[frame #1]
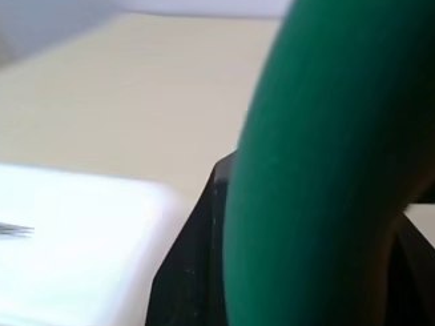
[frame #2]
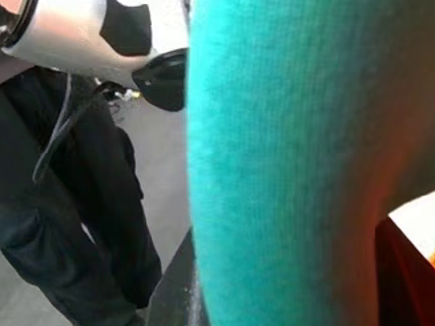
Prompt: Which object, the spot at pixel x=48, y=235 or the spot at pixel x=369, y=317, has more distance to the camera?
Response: spot at pixel x=48, y=235

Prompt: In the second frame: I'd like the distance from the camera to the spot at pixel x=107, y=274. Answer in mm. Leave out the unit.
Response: 989

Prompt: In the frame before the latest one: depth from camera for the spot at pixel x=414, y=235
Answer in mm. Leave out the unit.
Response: 76

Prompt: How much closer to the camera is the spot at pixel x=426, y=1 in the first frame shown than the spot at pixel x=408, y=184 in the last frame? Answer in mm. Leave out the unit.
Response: 20

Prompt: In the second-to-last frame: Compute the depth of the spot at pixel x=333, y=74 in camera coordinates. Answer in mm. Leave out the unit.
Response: 48

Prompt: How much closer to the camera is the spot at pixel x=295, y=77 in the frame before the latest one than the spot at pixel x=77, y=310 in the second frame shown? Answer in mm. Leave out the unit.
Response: 942

